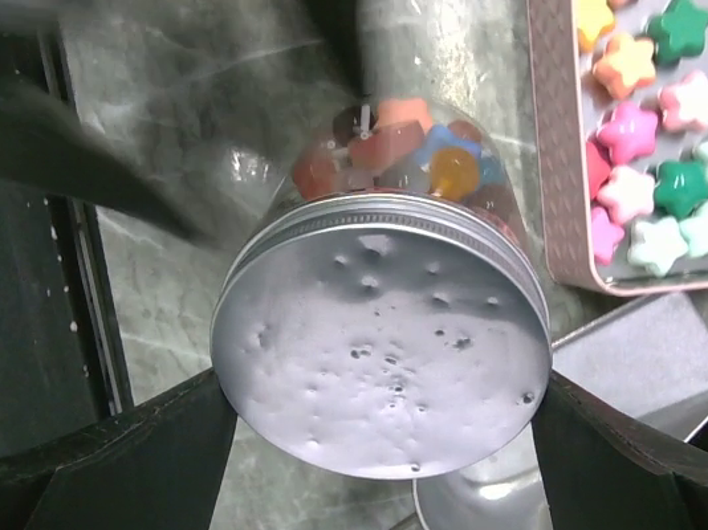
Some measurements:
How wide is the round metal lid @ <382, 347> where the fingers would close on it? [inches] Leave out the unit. 3.0
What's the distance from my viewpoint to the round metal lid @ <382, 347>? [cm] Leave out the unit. 11.8
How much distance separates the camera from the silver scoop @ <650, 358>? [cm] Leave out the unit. 21.7
